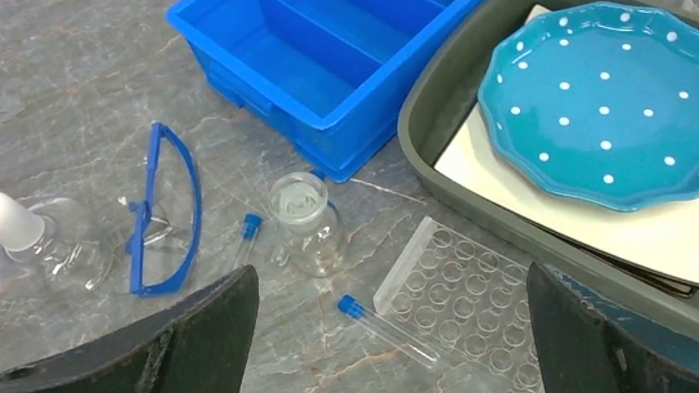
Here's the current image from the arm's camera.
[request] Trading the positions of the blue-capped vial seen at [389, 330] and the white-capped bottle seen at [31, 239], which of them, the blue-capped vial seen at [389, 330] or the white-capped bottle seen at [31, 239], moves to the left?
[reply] the blue-capped vial
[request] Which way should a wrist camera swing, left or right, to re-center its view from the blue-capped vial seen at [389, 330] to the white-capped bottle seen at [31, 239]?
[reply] left
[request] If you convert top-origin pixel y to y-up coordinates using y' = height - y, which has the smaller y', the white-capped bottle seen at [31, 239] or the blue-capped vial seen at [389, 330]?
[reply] the blue-capped vial
